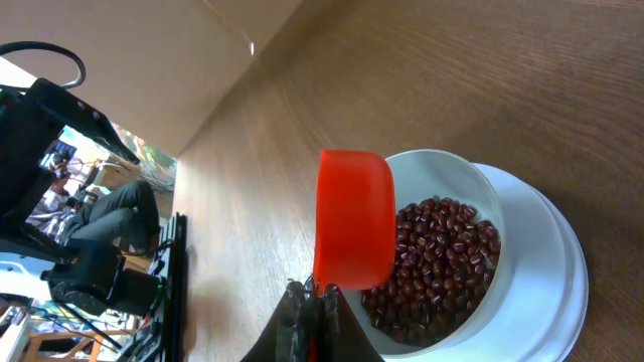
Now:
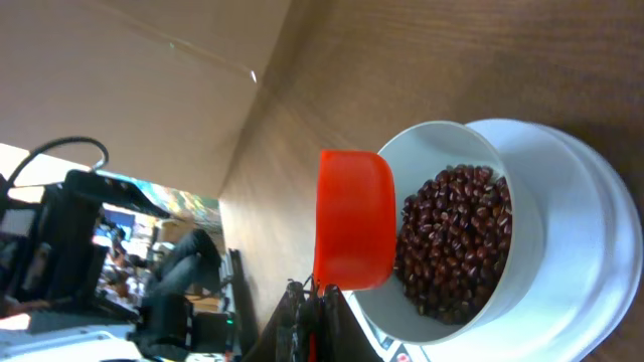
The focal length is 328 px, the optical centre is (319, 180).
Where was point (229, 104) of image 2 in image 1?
[219, 67]
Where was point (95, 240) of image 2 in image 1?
[43, 163]
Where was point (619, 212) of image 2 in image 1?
[576, 280]
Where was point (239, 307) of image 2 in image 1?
[173, 274]
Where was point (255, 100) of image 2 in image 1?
[246, 71]
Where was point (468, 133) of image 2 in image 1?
[472, 171]
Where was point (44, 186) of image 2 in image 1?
[4, 87]
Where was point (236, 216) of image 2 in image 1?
[194, 181]
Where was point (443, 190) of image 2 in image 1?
[425, 217]
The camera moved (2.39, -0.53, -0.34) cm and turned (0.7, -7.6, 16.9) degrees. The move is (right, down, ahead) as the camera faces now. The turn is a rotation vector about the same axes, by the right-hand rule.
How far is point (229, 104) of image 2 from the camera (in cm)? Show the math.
In image 1: (219, 67)
Lens distortion: small
With the camera's turn undone = (219, 67) rotated by (-0.7, 7.6, -16.9) degrees = (238, 102)
Disparity in x = 238 - 229 = 9 px, too small to triangulate
Depth ≈ 93.2 cm
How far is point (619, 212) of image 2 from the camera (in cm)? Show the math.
In image 1: (576, 280)
Lens distortion: small
With the camera's turn undone = (576, 280) rotated by (-0.7, 7.6, -16.9) degrees = (678, 201)
Disparity in x = 678 - 619 = 59 px
Pixels from centre = 678 - 319 = 359 px
Depth = (focal length * move right - pixels from centre * move ahead) / disparity = (328 * 2.39 - 359 * (-0.34)) / 59 = (783.92 - (-122.06)) / 59 = 905.98 / 59 = 15.4 cm
